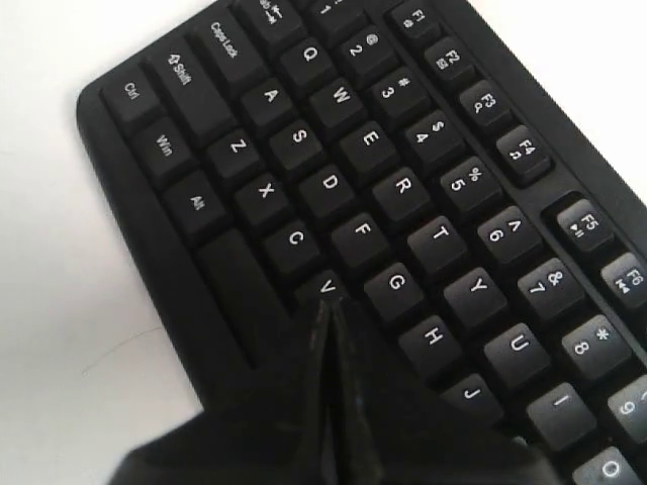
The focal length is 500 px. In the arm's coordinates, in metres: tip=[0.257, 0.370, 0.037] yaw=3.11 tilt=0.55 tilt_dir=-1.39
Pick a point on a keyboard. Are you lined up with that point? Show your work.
Keyboard: pixel (293, 152)
Going straight down, the gripper lands at: (338, 353)
Offset right in the picture ≈ -0.016 m
Offset up in the picture ≈ 0.065 m
Picture right, in the arm's axes = (cos(yaw), sin(yaw)) = (cos(3.11), sin(3.11)) = (-1.000, 0.032)
Picture up, in the arm's axes = (-sin(yaw), cos(yaw)) = (-0.032, -1.000)
Move = offset right × picture right + offset up × picture up = -0.016 × (-1.000, 0.032) + 0.065 × (-0.032, -1.000) = (0.014, -0.066) m
New position = tip + move = (0.257, 0.370) + (0.014, -0.066) = (0.271, 0.304) m
Length of the move = √(0.014² + (-0.066)²) = 0.067 m
Lined up (within 0.02 m)? 0.067 ≥ 0.02, so no
